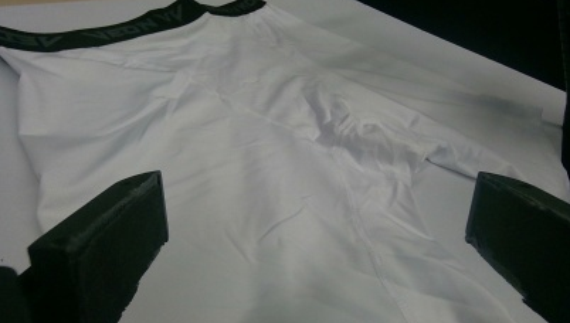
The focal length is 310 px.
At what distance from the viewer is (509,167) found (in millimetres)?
272

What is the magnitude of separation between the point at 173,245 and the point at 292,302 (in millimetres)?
68

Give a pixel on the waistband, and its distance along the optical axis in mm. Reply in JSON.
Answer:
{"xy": [122, 26], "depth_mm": 311}

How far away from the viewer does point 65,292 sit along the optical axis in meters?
0.053

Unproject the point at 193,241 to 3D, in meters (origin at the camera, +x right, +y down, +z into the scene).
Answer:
(-0.049, 0.043, 0.165)

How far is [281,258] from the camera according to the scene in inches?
6.63

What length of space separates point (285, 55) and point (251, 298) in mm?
272

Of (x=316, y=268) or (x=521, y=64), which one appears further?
(x=521, y=64)

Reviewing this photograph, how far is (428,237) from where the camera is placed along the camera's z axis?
202mm

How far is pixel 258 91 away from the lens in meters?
0.282

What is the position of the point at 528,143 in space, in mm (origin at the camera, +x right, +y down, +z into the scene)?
(262, -19, 325)

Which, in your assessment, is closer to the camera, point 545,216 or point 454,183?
point 545,216

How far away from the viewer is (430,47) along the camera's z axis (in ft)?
1.596

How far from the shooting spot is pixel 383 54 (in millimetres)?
419

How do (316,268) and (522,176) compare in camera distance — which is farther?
(522,176)

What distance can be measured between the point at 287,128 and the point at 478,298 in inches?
6.66

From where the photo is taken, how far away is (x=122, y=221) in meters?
0.065

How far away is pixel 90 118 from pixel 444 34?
0.578m
